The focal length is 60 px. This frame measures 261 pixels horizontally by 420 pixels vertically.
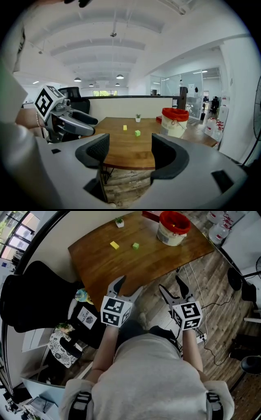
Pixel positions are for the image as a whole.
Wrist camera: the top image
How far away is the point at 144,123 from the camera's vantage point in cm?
61.6

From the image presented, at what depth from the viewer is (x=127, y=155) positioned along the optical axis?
25.3 centimetres

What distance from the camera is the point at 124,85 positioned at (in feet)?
19.442

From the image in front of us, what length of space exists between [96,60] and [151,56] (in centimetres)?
345.4

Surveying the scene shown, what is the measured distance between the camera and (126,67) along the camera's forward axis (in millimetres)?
4425

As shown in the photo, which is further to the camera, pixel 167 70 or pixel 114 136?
pixel 167 70

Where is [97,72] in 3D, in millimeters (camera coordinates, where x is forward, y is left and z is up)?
(4542, 2758, 2626)

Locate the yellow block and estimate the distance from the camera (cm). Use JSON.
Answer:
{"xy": [125, 127], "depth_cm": 51.5}

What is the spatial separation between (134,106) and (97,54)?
4.069 m

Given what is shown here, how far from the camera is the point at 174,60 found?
147.9cm

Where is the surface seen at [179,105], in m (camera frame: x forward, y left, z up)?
(1.316, -1.255, -0.053)

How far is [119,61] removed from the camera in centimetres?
376.7

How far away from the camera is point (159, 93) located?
4.014m

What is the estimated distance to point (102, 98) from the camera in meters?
0.774

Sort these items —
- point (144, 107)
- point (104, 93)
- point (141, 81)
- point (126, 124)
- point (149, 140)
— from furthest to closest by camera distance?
1. point (104, 93)
2. point (141, 81)
3. point (144, 107)
4. point (126, 124)
5. point (149, 140)

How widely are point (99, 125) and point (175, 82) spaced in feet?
14.216

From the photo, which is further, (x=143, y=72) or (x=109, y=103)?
(x=143, y=72)

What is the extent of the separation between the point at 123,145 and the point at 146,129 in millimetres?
257
